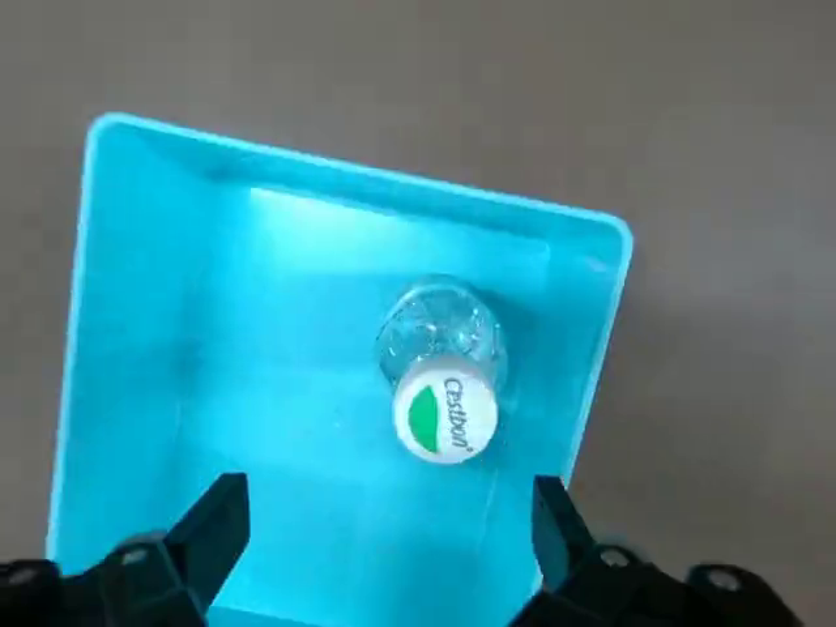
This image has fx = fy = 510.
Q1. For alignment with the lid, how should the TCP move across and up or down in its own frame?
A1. 0.016 metres to the right and 0.028 metres up

